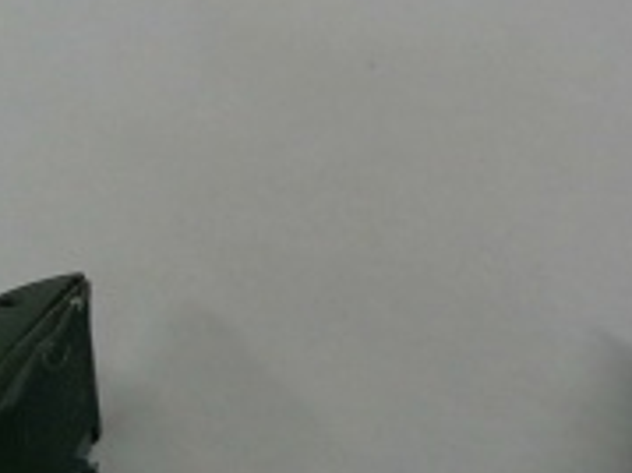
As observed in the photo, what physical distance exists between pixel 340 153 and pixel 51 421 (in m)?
0.067

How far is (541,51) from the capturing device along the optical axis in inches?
5.40

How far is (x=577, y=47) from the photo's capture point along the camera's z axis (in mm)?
138

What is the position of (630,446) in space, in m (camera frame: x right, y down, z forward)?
(0.042, 0.028, 0.099)

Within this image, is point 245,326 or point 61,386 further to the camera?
point 245,326

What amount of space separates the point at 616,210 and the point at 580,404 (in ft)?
0.110

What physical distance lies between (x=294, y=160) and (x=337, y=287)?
24 millimetres

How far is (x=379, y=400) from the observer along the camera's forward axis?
0.103 metres

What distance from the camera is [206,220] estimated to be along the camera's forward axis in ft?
0.389

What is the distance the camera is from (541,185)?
0.121m

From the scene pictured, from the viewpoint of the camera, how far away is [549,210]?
11.9 centimetres

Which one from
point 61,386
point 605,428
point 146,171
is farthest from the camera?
point 146,171

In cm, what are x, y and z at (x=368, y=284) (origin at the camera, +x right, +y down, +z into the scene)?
(0.8, 0.7, 11.2)

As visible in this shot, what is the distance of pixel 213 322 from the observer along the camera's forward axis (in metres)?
0.109

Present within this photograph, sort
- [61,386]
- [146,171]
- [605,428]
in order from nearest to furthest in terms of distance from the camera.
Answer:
[61,386], [605,428], [146,171]

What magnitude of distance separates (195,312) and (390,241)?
0.031 m

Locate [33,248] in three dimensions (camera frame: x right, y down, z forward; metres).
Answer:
(-0.043, 0.002, 0.116)

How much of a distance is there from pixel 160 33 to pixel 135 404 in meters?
0.070

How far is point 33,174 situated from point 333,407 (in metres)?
0.062

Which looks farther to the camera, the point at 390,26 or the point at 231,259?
the point at 390,26

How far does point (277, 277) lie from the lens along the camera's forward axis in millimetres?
113

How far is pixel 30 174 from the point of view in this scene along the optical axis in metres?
0.124

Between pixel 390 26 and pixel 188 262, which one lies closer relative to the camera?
pixel 188 262
